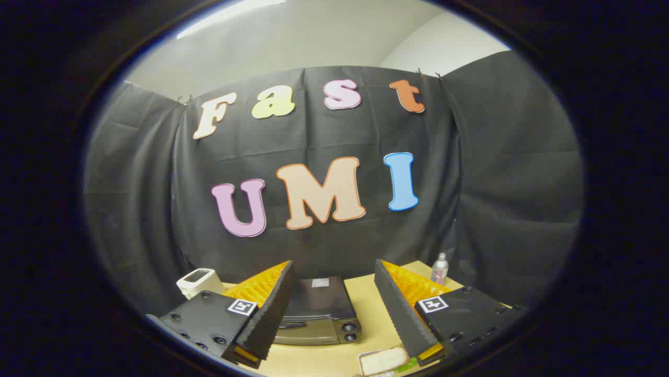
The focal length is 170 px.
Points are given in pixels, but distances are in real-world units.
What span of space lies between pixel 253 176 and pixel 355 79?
0.816 meters

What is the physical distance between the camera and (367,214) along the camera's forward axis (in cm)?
75.9

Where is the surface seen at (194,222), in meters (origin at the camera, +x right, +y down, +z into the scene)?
(-0.775, 0.167, 0.664)

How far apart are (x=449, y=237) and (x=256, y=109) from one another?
1.382 m

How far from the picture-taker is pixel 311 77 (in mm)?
731

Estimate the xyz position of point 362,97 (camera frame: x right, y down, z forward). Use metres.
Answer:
(0.127, -0.596, 0.765)

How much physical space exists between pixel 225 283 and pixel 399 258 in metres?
0.971

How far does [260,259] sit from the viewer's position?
0.713m

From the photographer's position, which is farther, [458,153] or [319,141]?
[458,153]

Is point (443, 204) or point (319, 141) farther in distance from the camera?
point (443, 204)

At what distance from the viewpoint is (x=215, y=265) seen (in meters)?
0.678

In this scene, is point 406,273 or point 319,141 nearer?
point 406,273

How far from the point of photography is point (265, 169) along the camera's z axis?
698 millimetres

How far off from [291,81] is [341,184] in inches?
28.33

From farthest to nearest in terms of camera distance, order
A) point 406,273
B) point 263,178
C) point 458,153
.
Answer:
point 458,153 → point 263,178 → point 406,273

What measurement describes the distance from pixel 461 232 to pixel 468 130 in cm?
71.1

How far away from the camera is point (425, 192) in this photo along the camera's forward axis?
0.804 metres

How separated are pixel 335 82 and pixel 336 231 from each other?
0.897 meters

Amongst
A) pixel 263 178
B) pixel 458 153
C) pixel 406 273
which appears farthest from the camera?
pixel 458 153

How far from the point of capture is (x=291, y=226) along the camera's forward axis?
0.709 meters

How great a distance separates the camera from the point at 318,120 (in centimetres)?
73.4

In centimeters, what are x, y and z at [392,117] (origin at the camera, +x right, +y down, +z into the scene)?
(28.3, -47.4, 78.2)

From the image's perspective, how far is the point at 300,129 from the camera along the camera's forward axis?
72.0cm
